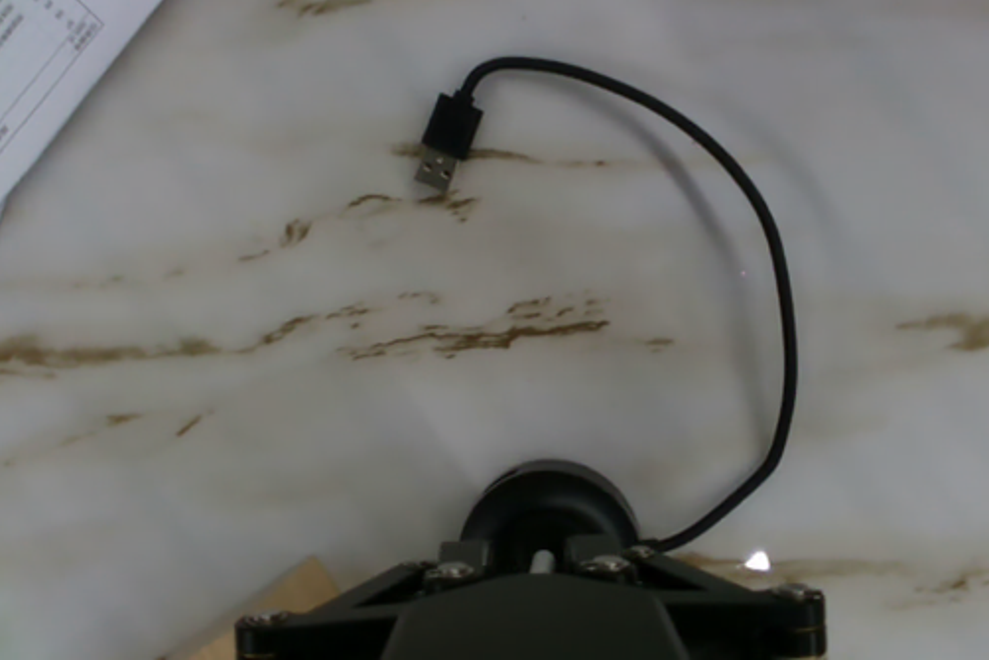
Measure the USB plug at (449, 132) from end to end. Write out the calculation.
True size ≈ 3.1 cm
Opposite edges: (431, 187), (462, 97)
Size in pixels = √((462 - 431)² + (187 - 97)²) = 95 px
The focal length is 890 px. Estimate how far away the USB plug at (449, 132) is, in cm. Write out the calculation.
Distance from the camera = focal length · true size / size in pixels = 890 · 3.1 / 95 = 29.0 cm
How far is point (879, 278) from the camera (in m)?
0.285
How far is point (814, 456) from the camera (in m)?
0.291
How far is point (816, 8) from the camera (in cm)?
28.2
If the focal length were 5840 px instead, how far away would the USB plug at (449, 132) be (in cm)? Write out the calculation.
Distance from the camera = focal length · true size / size in pixels = 5840 · 3.1 / 95 = 190.6 cm
